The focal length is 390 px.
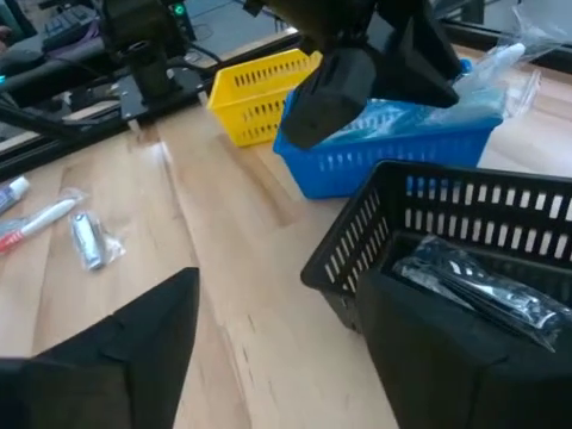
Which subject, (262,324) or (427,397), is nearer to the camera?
(427,397)

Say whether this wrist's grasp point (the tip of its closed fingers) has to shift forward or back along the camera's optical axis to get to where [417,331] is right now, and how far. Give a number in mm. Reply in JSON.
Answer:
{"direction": "back", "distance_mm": 32}

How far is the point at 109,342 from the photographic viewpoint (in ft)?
0.20

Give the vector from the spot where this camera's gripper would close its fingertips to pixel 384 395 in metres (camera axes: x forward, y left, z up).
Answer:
(0.090, -0.049, -0.072)

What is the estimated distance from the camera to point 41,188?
0.46m

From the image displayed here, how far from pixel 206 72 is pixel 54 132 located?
0.23 metres

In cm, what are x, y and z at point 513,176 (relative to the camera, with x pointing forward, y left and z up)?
(22.2, -12.2, 2.0)

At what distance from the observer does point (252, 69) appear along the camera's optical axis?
466 mm

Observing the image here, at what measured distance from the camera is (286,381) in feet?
0.70

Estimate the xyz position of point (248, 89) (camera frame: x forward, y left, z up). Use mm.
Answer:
(476, 47, 153)

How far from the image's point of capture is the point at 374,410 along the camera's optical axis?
7.67 inches

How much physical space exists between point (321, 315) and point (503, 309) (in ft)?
0.32

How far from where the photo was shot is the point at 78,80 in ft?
2.50

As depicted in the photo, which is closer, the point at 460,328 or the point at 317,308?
the point at 460,328

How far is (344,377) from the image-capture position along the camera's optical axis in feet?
0.69

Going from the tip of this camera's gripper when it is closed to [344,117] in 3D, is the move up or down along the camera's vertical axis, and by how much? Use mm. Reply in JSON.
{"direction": "up", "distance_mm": 66}

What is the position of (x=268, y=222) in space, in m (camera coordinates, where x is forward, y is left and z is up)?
(0.321, 0.015, -0.006)

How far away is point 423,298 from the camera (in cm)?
8.9

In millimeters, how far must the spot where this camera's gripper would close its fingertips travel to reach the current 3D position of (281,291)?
157

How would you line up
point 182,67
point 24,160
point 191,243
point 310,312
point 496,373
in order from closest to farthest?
point 496,373, point 310,312, point 191,243, point 24,160, point 182,67

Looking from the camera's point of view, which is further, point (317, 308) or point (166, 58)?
point (166, 58)

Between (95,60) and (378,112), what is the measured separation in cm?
69.1

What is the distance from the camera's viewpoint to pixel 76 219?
364mm

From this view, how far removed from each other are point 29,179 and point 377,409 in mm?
513

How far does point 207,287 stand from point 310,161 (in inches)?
4.73

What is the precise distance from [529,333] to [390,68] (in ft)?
0.51

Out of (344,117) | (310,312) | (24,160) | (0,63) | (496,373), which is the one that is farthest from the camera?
(0,63)
